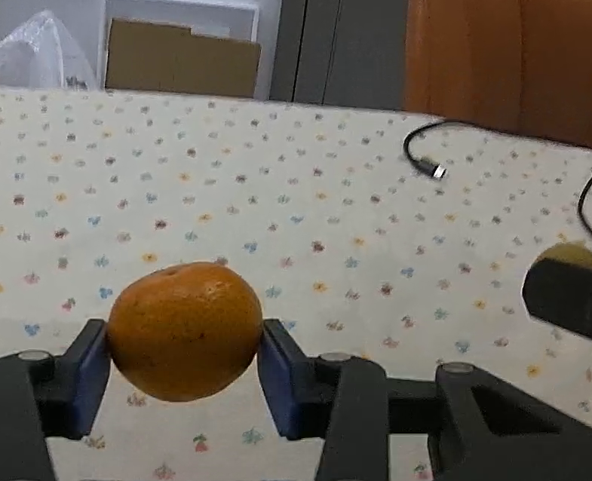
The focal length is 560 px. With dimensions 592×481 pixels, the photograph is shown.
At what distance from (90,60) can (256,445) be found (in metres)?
1.63

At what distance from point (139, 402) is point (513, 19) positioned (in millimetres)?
632

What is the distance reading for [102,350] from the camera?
128 millimetres

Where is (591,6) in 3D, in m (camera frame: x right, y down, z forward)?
(0.429, -0.308, 0.657)

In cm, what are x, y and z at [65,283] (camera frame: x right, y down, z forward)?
(-11.2, 2.3, 26.0)

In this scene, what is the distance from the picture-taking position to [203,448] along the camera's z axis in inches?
8.02

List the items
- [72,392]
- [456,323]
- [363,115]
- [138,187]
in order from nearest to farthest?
[72,392] < [456,323] < [138,187] < [363,115]

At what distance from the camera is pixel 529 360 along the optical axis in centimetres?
26.9

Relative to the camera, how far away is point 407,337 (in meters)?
0.27

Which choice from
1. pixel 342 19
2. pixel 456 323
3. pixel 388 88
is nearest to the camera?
pixel 456 323

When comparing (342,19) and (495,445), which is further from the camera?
(342,19)

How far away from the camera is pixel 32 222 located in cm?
29.2

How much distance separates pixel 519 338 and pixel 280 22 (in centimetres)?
146.6

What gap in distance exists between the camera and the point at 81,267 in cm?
27.1

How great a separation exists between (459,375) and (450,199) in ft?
1.00

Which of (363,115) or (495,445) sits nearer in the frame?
(495,445)

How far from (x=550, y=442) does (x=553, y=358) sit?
22.6 cm

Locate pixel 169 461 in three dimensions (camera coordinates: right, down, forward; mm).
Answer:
(-45, 84, 196)

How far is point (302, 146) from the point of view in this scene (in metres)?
0.42

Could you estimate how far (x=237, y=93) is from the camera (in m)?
1.61

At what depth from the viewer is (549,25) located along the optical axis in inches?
25.63

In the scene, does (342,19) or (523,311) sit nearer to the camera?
(523,311)
